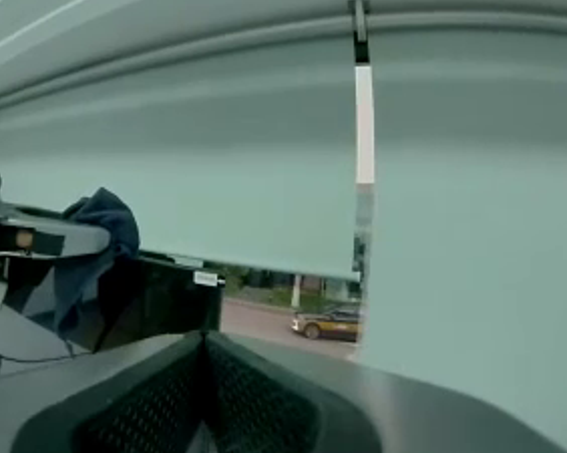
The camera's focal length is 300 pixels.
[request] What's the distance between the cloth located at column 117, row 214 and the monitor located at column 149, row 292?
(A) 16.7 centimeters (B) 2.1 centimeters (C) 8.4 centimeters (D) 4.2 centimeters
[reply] C
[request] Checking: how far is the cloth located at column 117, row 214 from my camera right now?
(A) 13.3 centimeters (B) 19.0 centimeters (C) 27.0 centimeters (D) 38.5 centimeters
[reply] C
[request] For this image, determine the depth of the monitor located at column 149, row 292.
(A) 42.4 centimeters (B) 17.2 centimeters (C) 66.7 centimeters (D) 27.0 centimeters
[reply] D
